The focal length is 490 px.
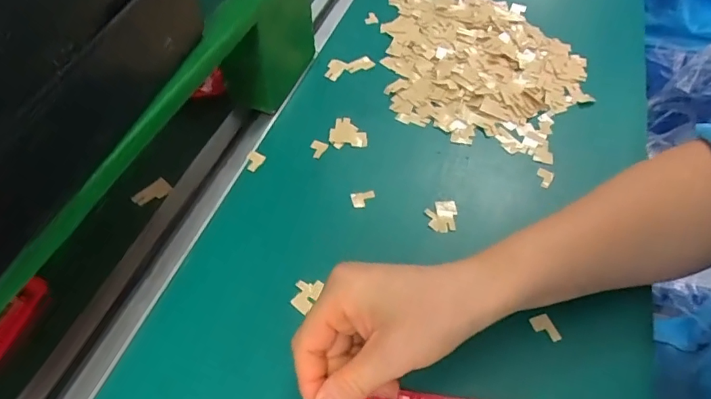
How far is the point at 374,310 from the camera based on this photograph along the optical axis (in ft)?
0.799

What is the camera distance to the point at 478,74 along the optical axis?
17.67 inches

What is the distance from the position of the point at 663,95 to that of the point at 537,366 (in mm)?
632

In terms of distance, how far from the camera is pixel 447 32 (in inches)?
19.28

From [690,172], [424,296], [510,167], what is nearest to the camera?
[424,296]

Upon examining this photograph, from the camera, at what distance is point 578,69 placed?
0.460 metres

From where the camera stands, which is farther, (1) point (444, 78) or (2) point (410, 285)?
(1) point (444, 78)

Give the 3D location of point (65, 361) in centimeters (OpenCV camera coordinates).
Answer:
(-17.7, 9.9, 29.6)

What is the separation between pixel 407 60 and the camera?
1.521 feet

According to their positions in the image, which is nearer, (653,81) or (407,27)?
(407,27)

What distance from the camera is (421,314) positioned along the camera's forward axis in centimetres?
24.2

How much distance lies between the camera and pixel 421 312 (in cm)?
24.3

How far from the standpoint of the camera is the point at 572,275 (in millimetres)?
276

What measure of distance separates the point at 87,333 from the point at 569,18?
0.884m

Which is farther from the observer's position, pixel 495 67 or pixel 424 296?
pixel 495 67

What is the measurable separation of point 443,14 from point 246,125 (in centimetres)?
24.3

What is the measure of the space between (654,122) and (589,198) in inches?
23.86

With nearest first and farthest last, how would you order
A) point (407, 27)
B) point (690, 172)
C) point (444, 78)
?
1. point (690, 172)
2. point (444, 78)
3. point (407, 27)

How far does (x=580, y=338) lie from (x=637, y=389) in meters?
0.046

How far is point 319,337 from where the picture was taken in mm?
249

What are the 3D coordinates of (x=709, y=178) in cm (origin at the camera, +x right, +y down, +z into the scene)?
(21.3, -1.3, 29.2)

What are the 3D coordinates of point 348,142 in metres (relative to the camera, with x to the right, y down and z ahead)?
(-0.006, -0.047, 0.401)

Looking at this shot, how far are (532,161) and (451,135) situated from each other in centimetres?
6.9
